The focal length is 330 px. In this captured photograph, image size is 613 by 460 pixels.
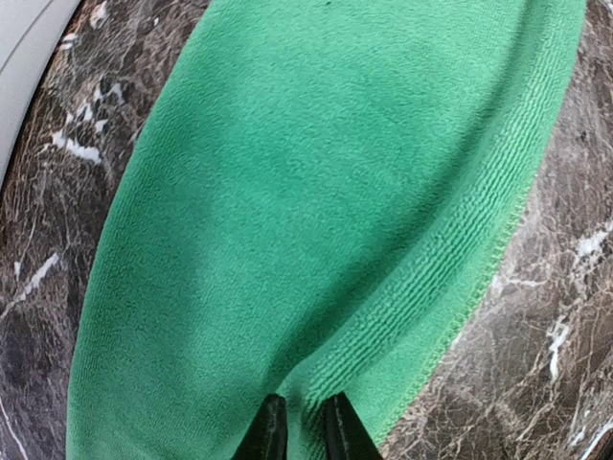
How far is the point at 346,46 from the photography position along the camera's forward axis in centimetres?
10.0

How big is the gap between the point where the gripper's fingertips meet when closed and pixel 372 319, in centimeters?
3.4

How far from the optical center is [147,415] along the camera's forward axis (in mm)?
122

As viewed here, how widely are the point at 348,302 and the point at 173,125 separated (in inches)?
3.45

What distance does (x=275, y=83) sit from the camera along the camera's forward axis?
0.104 metres

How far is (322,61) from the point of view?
0.333ft

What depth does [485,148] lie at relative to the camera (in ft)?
0.302

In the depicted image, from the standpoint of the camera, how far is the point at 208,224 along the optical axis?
0.369 ft

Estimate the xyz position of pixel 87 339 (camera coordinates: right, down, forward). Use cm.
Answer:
(-9.6, 4.9, 12.3)

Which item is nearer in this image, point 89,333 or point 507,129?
point 507,129

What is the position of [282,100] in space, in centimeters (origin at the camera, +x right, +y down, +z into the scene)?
(-0.6, -4.4, 10.5)

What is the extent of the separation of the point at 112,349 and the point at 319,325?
91 mm

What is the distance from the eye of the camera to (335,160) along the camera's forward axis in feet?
0.343

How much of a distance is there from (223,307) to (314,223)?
0.146 ft

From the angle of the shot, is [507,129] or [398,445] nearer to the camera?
[507,129]

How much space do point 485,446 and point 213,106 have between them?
0.186m

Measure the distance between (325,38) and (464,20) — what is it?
0.180 ft

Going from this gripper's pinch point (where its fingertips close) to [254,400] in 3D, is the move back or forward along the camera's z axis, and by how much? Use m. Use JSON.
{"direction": "forward", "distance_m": 0.022}

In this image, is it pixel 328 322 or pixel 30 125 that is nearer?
pixel 328 322

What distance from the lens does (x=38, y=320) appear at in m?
0.138

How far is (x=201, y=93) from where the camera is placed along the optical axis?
10.7cm

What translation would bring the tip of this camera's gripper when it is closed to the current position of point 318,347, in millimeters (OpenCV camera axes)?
(4, -14, 16)

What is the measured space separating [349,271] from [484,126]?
68mm

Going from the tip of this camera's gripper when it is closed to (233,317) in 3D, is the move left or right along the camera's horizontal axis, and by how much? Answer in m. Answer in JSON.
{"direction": "left", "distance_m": 0.026}

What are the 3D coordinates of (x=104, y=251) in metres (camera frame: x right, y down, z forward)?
(-0.079, 0.008, 0.118)
